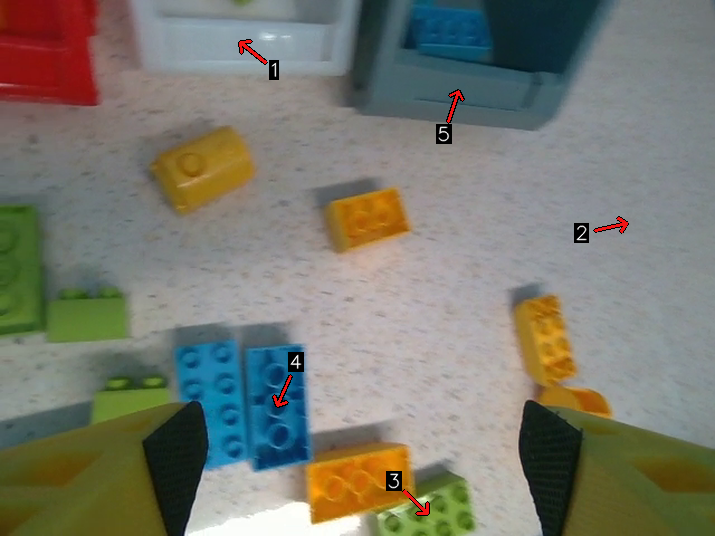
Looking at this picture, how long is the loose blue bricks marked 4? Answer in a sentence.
It measures roughly 6.3 centimeters.

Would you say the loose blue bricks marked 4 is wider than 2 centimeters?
yes

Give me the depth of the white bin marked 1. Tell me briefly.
Looks like 23.8 centimeters.

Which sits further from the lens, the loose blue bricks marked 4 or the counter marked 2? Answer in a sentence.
The farther one is the counter.

